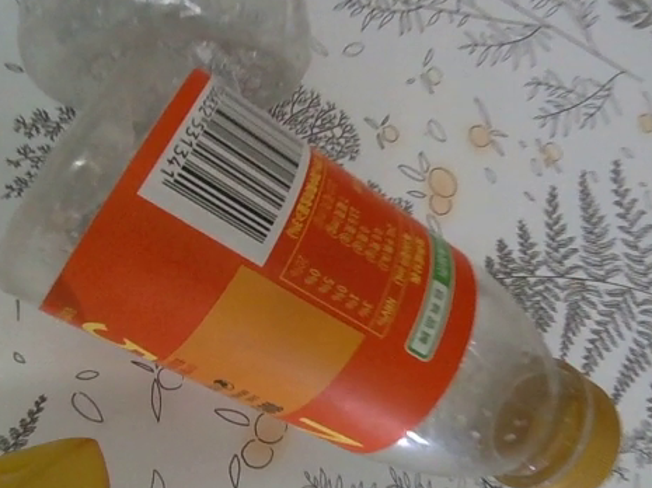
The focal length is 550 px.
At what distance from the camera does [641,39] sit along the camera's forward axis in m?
0.23

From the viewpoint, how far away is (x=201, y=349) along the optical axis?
103 millimetres

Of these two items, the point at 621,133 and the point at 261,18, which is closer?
the point at 261,18

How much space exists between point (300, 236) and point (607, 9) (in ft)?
0.65

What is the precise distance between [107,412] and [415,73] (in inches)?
5.54

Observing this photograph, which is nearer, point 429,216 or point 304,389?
point 304,389

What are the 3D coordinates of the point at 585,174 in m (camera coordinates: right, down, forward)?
(0.102, -0.027, 0.209)

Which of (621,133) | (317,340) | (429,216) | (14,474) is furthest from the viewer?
(621,133)

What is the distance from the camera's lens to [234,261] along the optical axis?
96 millimetres

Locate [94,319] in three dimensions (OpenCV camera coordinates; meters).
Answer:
(-0.041, 0.013, 0.100)

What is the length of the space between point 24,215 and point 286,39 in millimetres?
67

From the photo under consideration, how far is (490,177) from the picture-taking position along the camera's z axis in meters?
0.19

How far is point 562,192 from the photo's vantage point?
20.4 centimetres

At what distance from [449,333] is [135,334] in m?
0.06

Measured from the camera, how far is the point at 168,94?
99 mm

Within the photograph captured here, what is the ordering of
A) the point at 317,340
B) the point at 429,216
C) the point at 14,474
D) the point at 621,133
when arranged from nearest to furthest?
1. the point at 14,474
2. the point at 317,340
3. the point at 429,216
4. the point at 621,133

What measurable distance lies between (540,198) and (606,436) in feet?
0.30

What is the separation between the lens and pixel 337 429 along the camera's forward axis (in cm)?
11.6

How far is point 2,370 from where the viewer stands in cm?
13.6

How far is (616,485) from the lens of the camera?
0.20 metres

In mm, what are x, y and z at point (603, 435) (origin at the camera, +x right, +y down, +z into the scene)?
(76, 53, 143)

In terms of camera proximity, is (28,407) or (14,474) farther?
(28,407)

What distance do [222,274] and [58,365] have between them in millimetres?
71
